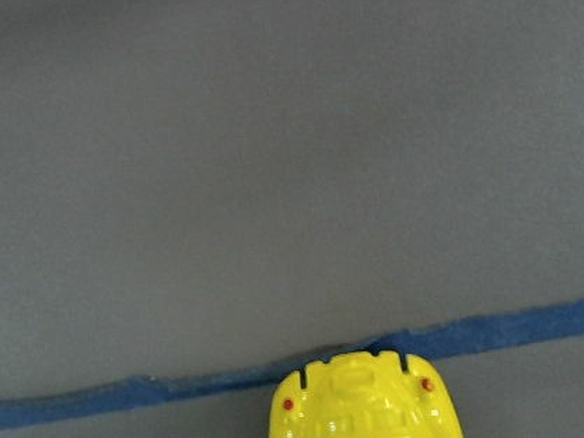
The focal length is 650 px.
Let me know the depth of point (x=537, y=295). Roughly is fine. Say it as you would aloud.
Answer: Sixteen centimetres
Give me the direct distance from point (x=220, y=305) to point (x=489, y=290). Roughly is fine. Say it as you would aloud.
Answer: Seven centimetres
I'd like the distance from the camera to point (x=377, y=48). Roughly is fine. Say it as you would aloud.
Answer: Fifteen centimetres
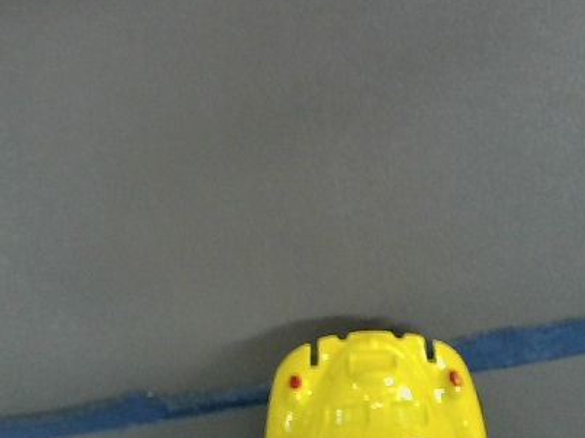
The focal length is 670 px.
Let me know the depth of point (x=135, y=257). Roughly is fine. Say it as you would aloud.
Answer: Fifteen centimetres
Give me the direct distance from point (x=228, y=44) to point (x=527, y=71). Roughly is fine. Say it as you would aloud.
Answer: Six centimetres
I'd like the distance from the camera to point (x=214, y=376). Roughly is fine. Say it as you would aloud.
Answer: Sixteen centimetres
